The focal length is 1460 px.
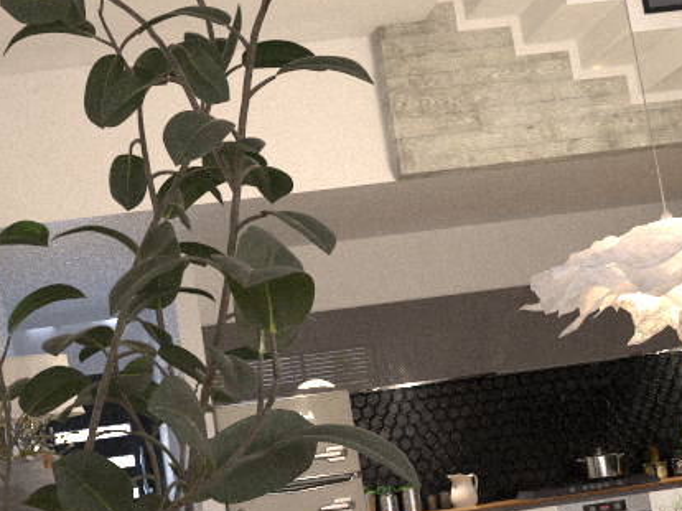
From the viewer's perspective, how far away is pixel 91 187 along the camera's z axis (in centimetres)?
765

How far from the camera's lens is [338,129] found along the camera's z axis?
26.1ft

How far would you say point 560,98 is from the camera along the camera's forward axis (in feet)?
26.3

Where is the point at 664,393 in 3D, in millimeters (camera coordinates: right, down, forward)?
(2151, 922, 10011)

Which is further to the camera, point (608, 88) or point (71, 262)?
point (71, 262)

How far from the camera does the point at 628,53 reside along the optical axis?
25.7 feet

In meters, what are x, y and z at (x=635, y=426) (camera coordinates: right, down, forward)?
(1.94, 1.14, 9.94)

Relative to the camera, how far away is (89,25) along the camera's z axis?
2.96m

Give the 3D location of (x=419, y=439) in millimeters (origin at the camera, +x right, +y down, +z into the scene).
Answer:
(506, 1206, 9654)

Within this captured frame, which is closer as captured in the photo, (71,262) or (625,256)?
(625,256)

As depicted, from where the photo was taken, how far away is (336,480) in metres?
8.86

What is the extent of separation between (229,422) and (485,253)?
2.27 meters

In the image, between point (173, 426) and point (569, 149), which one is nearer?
point (173, 426)

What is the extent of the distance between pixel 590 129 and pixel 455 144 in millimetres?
747

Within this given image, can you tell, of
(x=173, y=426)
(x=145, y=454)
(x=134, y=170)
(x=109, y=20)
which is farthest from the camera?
(x=145, y=454)

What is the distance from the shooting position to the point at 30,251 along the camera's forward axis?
8.37 meters

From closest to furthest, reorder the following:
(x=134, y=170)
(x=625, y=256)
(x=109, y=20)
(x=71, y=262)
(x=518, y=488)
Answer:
1. (x=134, y=170)
2. (x=625, y=256)
3. (x=109, y=20)
4. (x=71, y=262)
5. (x=518, y=488)

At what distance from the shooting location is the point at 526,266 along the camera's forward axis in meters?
9.99

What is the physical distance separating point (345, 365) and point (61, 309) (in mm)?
2803

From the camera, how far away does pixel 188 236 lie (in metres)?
8.69

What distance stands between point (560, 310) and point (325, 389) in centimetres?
362

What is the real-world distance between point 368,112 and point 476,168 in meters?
0.66

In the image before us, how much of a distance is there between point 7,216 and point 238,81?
4.74 feet
